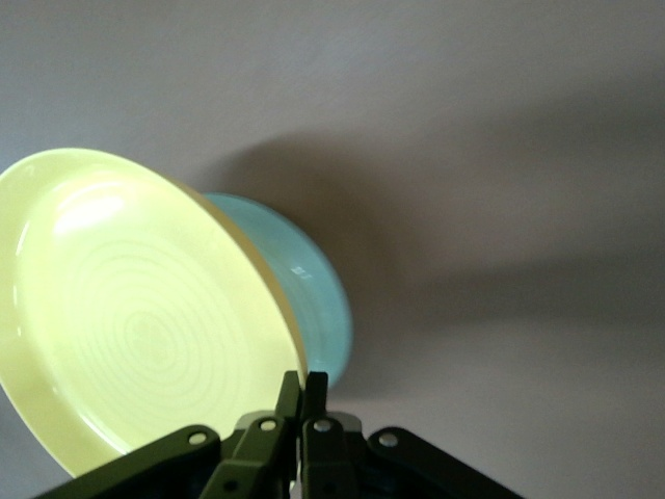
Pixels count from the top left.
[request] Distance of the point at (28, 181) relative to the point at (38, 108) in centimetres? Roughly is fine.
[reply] about 15 centimetres
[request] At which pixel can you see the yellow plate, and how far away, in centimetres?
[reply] (135, 312), 20 centimetres
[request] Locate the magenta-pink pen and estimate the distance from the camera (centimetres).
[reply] no magenta-pink pen in this image
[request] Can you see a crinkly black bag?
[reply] no
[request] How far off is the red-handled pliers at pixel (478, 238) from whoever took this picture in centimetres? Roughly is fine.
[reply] not in this picture
